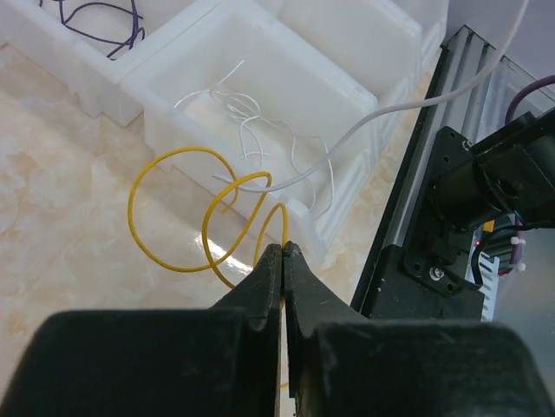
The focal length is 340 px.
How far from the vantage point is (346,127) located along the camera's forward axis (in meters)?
0.280

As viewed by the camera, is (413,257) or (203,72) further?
(413,257)

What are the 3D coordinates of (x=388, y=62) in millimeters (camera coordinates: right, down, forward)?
(108, -149, 344)

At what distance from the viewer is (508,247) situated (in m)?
0.378

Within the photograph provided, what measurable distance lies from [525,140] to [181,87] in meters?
0.256

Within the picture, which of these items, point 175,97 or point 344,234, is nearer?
point 175,97

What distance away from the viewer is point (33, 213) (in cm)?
23.5

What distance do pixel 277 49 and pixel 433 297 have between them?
0.259 meters

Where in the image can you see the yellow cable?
(184,149)

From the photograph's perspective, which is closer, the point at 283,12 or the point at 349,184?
the point at 349,184

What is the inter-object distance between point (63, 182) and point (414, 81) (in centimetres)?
33.8

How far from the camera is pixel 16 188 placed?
0.237 meters

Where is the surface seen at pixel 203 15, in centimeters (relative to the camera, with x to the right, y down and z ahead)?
(-5.7, -14.1, 24.5)

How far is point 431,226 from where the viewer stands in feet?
1.119

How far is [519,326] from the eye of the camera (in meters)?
0.347

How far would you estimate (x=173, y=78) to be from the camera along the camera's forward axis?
0.787 feet

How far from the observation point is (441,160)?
380mm

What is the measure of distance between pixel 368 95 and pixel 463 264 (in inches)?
7.70
